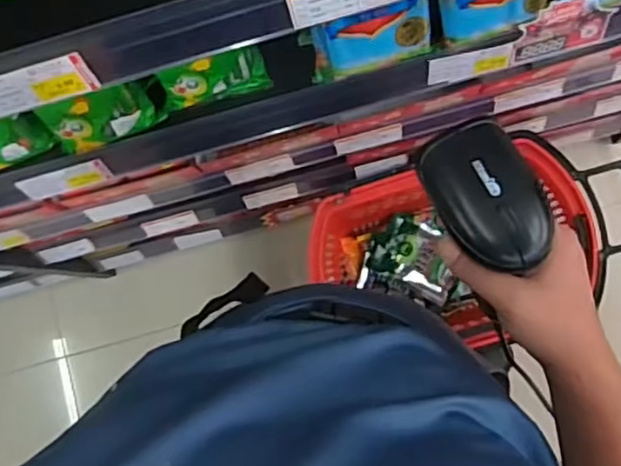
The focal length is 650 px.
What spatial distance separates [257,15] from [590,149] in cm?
112.1

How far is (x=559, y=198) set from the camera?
107.1cm

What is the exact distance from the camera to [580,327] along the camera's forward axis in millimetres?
421

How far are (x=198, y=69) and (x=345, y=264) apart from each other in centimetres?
65.5

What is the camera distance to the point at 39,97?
1.645 feet

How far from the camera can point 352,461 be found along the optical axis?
1.028ft

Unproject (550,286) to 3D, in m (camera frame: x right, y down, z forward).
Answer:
(0.154, 0.034, 0.418)

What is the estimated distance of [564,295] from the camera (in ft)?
1.377

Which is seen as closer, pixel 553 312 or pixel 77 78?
pixel 553 312

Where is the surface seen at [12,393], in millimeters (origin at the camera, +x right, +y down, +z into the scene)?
(-673, 363, 1469)

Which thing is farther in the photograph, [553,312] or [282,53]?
[282,53]

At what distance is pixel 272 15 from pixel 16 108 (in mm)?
212

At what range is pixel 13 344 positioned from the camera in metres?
1.457

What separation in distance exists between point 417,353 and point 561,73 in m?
0.557

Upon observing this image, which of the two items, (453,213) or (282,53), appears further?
(282,53)

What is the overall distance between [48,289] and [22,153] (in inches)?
32.13

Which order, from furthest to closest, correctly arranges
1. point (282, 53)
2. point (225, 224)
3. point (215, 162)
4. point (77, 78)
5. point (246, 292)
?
point (225, 224), point (215, 162), point (282, 53), point (246, 292), point (77, 78)

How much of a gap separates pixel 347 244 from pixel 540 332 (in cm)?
82.9

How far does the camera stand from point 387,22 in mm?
631

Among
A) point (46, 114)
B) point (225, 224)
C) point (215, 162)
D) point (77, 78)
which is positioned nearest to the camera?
point (77, 78)

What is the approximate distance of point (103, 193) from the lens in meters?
0.886

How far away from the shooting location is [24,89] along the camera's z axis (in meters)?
0.492

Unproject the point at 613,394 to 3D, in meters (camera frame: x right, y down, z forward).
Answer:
(0.195, 0.104, 0.418)
